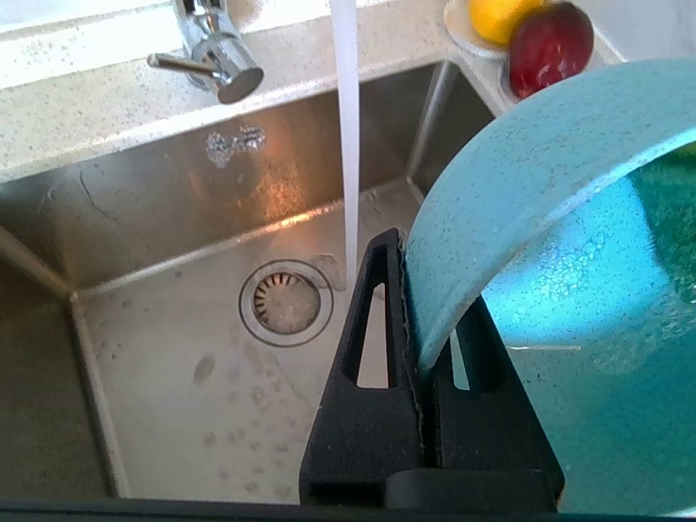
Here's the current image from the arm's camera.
**What's the range from the camera to the small white saucer located at [469, 44]?**
Its depth is about 19.8 inches.

**Looking at this photo, is the round drain located at [285, 302] or the red fruit located at [549, 44] farther from where the picture was taken?**
I think the round drain.

**What is the distance between the camera and pixel [305, 330]?**
22.8 inches, roughly.

**Range to pixel [515, 50]?**
Somewhere near 18.1 inches.

**Do you think pixel [175, 38] or pixel [430, 148] is closer to the camera?**
pixel [175, 38]

**Work out how far the red fruit located at [549, 44] is from the round drain located at [285, 302].**
Around 15.9 inches.

**Tell me the distance between the camera and pixel [269, 493].**
The depth is 19.4 inches.

**How far does the small white saucer located at [469, 44] sit from pixel [539, 35]?**
Around 3.2 inches.

